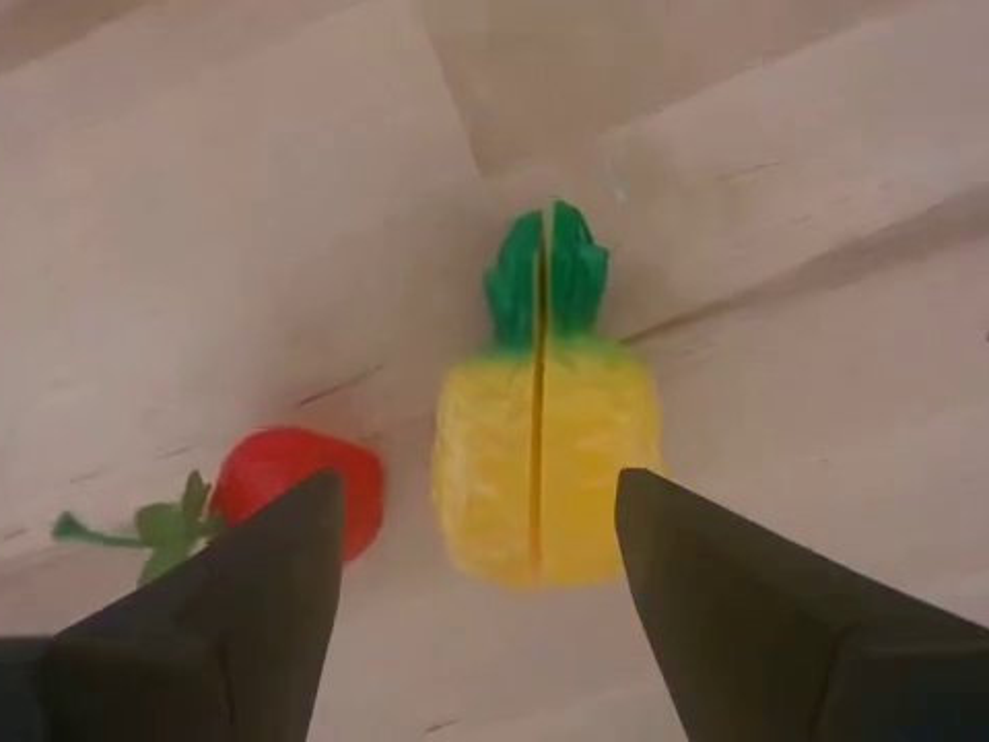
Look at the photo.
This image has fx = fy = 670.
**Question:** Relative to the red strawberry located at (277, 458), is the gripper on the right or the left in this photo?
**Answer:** Right

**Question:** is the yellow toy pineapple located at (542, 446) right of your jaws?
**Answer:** Yes

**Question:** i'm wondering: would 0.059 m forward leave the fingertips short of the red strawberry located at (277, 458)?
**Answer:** No

